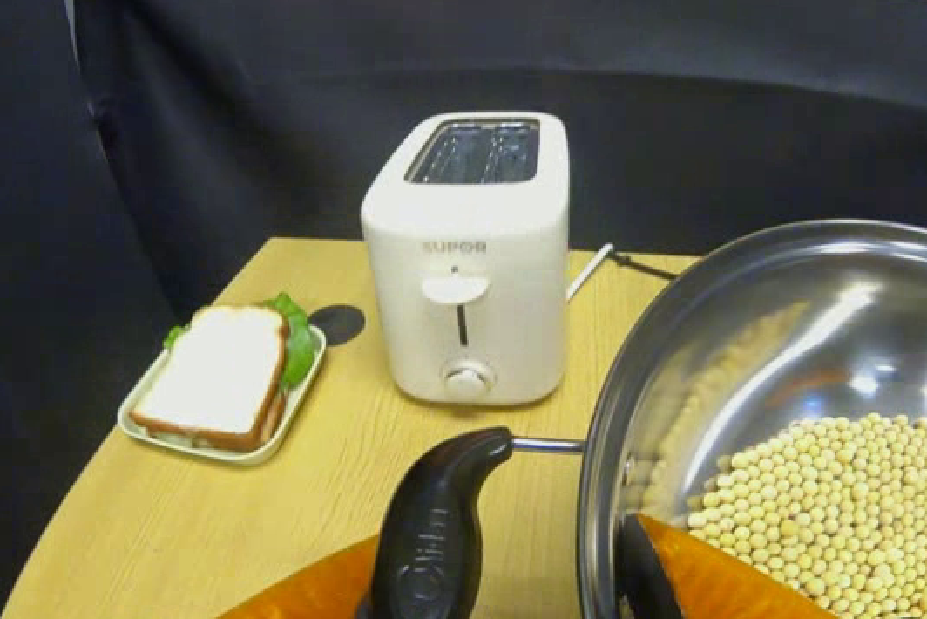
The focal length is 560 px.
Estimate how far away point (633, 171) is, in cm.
58.7
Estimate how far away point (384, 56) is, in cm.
51.2
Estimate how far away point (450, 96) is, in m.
0.541
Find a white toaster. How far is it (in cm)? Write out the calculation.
Pixel: (467, 194)
Opposite edges: (370, 258), (567, 258)
Span in the image = 567 - 370 = 197 px
True span: about 11.1 cm
Depth = focal length * true span / span in the image = 560 * 11.1 / 197 = 31.6 cm
